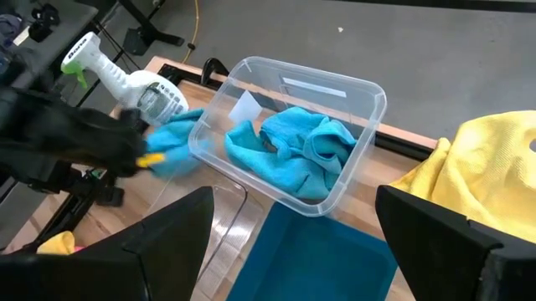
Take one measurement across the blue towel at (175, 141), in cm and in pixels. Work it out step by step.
Real size ≈ 13.8 cm
Edges: (175, 116), (175, 175)
Apparent size = 175 − 116 = 59 px
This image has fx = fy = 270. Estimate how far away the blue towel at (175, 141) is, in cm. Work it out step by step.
Depth = focal length × real size ÷ apparent size = 270 × 13.8 ÷ 59 = 63.2 cm
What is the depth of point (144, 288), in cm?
6.0
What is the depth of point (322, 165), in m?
0.38
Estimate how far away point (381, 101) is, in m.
0.34
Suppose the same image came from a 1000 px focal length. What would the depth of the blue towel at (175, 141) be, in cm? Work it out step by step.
Depth = focal length × real size ÷ apparent size = 1000 × 13.8 ÷ 59 = 233.9 cm
